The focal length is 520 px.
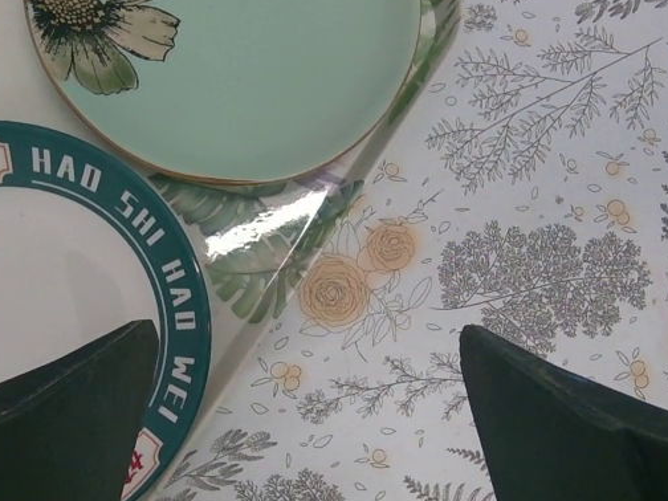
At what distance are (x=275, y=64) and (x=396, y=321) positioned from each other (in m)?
0.15

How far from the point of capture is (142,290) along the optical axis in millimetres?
253

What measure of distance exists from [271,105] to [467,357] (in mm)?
180

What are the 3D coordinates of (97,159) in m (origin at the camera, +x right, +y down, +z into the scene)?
(-0.112, -0.043, 0.242)

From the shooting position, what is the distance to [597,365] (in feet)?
1.00

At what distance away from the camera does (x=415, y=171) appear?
0.988ft

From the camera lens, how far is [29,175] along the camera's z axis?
0.25m

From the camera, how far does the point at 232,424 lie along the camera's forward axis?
270 millimetres

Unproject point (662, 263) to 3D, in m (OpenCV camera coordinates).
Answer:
(0.198, 0.008, 0.320)

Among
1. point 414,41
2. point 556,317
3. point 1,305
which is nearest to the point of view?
point 1,305

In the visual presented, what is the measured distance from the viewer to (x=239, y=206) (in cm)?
27.6

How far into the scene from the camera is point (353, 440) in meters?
0.28

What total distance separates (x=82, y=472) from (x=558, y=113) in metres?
0.31

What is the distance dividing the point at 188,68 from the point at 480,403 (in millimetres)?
222

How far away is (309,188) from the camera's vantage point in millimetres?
284

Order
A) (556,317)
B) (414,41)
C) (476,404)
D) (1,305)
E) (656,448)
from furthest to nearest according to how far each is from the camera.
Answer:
(556,317) > (414,41) > (1,305) > (476,404) > (656,448)

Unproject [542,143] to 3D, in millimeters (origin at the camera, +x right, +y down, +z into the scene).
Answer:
(124, -63, 316)

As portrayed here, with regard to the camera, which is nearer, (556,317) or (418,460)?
(418,460)

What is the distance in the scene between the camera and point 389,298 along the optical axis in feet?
0.95

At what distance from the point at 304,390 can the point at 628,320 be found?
19.7cm

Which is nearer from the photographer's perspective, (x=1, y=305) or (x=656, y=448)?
(x=656, y=448)

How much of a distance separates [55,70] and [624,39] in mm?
328

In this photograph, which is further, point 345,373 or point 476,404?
point 345,373
